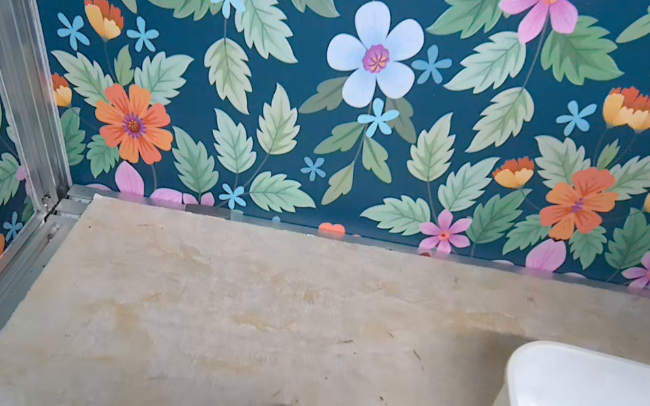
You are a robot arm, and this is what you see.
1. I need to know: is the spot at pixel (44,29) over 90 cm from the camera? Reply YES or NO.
NO
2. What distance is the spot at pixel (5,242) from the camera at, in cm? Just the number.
47.0
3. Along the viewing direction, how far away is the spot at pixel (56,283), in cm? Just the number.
40.5
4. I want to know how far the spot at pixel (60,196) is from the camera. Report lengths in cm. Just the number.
52.3
